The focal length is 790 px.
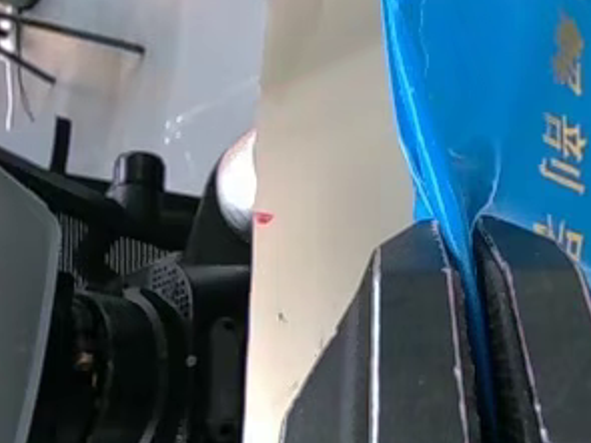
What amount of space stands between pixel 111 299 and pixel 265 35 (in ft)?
0.467

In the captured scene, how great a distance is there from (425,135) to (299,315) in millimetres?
146

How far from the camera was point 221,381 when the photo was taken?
0.355m

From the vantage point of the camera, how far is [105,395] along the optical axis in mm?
329

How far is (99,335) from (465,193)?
266mm

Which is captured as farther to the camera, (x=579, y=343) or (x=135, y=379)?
(x=135, y=379)

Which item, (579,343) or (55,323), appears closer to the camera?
(579,343)

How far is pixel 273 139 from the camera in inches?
10.56

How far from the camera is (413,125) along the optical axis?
0.324 ft

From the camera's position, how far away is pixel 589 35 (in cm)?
13.0

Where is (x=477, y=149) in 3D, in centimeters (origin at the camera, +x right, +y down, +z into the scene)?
(2.4, -1.0, 10.4)

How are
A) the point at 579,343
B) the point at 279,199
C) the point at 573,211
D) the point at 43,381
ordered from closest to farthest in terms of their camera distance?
the point at 579,343
the point at 573,211
the point at 279,199
the point at 43,381

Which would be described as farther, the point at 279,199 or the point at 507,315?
the point at 279,199

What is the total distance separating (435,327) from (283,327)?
174mm

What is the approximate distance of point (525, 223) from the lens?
108 mm

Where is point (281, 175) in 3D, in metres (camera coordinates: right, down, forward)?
(-0.004, -0.015, 0.260)

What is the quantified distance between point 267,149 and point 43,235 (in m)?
0.110

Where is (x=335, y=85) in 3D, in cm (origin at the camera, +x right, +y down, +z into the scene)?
(1.3, -4.4, 25.1)

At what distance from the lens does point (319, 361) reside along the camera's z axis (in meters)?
0.071

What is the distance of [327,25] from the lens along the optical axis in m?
0.263

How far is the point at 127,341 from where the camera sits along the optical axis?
34.0 cm

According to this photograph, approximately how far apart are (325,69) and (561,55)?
14.1cm

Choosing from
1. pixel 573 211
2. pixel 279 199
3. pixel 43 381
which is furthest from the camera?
pixel 43 381
